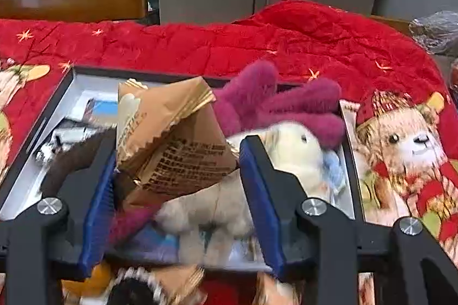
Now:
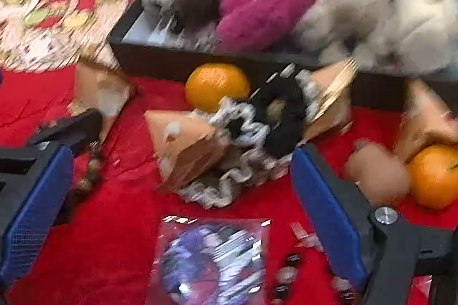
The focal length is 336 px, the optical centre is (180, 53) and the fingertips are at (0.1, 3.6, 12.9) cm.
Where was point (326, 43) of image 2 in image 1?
[185, 229]
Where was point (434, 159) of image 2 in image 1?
out of view
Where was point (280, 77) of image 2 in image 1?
[132, 278]
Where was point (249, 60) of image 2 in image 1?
[110, 254]
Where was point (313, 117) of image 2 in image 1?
out of view
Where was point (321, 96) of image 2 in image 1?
[168, 299]
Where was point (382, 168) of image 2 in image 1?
out of view
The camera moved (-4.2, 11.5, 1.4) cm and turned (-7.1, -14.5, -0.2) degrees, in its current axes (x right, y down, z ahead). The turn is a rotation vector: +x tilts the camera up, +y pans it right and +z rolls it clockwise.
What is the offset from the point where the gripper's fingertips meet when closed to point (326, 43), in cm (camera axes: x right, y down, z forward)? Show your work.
Same point in image 1: (185, 229)
Lens distortion: too large to triangulate
Depth by eye ≈ 22.4 cm
Right of the camera ≈ 10.4 cm
Down from the camera ≈ -0.7 cm
From the fingertips = (right, down, depth) - fingertips = (10.4, -0.7, 22.4) - (0.1, 3.6, 12.9) = (10.3, -4.3, 9.5) cm
Would the fingertips close on that exact spot? no
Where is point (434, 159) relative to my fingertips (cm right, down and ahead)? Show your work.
Same point in image 1: out of view, so can't triangulate
Depth by eye ≈ 14.4 cm
Right of the camera ≈ 14.6 cm
Down from the camera ≈ 6.1 cm
From the fingertips = (right, down, depth) - fingertips = (14.6, 6.1, 14.4) - (0.1, 3.6, 12.9) = (14.5, 2.5, 1.5) cm
Would the fingertips close on that exact spot? no
